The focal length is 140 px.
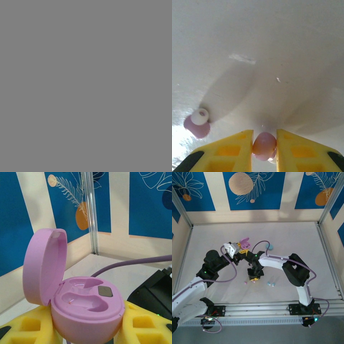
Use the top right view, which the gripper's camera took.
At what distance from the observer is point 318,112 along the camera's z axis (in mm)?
79

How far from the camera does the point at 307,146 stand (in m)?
0.069

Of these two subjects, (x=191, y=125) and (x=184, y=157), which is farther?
(x=184, y=157)

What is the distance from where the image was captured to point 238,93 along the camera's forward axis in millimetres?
90

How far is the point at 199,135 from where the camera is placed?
111 mm

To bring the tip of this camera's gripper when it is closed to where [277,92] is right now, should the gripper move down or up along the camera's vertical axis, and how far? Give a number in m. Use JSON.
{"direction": "up", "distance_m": 0.030}

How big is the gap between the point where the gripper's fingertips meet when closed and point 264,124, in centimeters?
0.8

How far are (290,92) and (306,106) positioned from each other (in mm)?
13

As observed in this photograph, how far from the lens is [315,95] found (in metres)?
0.074

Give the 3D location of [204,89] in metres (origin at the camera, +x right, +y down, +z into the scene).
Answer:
(-0.036, 0.002, 0.097)

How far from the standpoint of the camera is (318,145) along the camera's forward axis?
0.068 m

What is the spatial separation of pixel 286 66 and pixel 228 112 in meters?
0.057

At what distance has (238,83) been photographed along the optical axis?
3.34 inches

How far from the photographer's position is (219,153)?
0.069m

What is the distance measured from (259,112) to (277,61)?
39 millimetres

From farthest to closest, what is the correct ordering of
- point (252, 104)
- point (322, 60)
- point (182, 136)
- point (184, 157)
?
point (184, 157) > point (182, 136) > point (252, 104) > point (322, 60)

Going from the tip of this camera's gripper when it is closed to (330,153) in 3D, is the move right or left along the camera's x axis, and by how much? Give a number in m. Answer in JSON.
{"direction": "right", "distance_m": 0.027}

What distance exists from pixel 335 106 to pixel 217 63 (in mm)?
69

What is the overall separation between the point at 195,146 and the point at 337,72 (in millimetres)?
157

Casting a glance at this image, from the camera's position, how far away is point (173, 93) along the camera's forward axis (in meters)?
0.110

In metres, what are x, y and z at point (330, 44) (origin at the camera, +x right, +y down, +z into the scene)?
(0.031, -0.018, 0.058)

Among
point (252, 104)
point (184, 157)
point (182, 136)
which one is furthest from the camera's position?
point (184, 157)

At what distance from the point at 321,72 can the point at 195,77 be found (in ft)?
0.251

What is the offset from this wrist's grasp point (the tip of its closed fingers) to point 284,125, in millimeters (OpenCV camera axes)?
(13, -7, 0)

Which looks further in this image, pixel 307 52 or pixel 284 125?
pixel 284 125

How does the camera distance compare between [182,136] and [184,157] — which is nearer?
[182,136]

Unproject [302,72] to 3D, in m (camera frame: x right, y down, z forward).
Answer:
(0.022, -0.007, 0.069)
